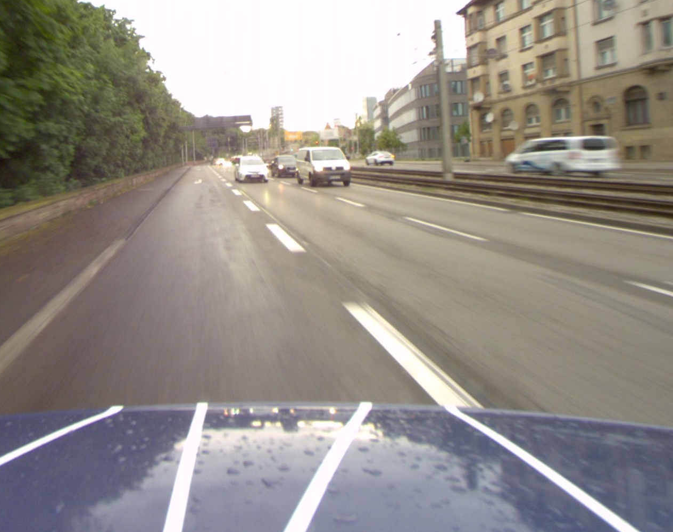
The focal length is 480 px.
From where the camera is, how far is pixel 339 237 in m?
10.2

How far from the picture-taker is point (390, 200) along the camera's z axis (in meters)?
17.3

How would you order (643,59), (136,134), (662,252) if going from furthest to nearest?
(643,59) > (136,134) > (662,252)

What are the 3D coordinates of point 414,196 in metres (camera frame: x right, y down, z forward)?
(2.56, -2.60, 18.88)

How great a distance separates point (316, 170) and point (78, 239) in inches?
652

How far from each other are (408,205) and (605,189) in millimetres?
6564

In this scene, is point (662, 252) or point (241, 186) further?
point (241, 186)

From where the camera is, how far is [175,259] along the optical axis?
25.6ft

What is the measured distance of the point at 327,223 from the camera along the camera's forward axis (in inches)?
478

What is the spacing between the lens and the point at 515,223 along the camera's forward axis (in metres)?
12.1

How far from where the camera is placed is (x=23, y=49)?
8661 millimetres

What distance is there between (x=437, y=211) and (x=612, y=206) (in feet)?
13.0

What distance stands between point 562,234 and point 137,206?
37.2 feet

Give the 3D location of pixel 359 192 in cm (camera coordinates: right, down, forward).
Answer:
(72, -300, 2061)

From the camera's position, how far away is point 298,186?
25095mm

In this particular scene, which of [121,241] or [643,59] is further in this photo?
[643,59]

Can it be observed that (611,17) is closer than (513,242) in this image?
No

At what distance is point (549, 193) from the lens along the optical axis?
1708 cm

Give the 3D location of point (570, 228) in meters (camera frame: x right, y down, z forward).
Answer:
(4.48, -0.91, 11.60)

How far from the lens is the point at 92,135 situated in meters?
15.0

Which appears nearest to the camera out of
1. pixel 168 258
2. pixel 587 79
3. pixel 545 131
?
pixel 168 258

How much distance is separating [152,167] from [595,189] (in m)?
29.2

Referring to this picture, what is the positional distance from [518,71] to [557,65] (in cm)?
542
